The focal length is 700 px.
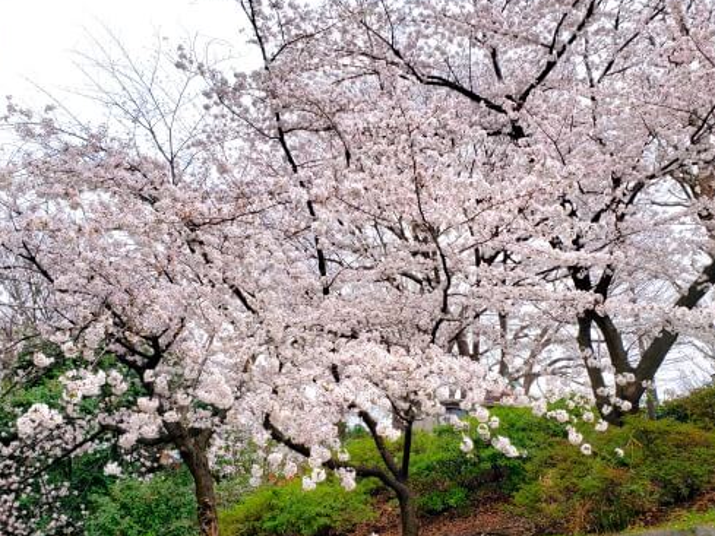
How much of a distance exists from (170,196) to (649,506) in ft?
17.3

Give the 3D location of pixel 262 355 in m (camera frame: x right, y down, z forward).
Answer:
(-0.89, 0.82, 6.60)

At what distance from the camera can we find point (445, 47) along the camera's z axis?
9520 mm

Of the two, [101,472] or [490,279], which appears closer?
[490,279]

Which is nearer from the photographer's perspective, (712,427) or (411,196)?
(411,196)

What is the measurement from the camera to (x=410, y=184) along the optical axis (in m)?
6.45

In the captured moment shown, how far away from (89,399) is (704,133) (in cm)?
989

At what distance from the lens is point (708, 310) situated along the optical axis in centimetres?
694

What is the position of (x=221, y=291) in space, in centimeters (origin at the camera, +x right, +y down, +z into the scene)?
(-127, 22, 663)

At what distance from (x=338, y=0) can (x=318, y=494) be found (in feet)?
20.8

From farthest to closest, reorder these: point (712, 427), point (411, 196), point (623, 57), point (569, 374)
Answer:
point (569, 374), point (623, 57), point (712, 427), point (411, 196)

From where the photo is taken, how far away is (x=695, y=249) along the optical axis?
10500 millimetres

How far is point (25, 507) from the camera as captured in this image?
36.3 ft

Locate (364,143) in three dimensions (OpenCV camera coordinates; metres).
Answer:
(0.08, -1.39, 7.81)

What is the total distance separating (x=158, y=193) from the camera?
22.2 ft

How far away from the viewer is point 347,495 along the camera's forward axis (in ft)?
30.9

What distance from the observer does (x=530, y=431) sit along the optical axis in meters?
9.14

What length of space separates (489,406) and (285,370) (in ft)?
16.6

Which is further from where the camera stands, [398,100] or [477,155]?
[477,155]

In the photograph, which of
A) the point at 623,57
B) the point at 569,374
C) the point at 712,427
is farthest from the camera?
the point at 569,374

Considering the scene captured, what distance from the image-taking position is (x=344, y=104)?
8.37 m

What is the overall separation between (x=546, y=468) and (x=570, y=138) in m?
4.27

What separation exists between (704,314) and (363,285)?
12.7 ft
